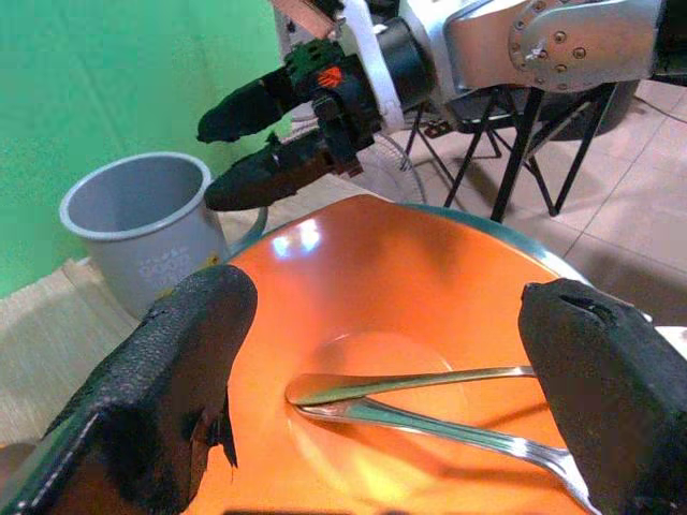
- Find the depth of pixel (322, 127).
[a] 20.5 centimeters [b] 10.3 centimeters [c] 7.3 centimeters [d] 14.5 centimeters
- [a]
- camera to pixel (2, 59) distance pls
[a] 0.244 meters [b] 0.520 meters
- [a]
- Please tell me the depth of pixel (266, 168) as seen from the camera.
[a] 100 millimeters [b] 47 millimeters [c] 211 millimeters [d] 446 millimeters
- [c]
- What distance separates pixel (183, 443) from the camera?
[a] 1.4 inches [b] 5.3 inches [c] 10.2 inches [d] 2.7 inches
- [d]
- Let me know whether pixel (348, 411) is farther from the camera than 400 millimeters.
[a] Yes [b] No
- [b]
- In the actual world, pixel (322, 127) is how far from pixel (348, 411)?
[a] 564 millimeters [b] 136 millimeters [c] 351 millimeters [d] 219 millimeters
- [b]
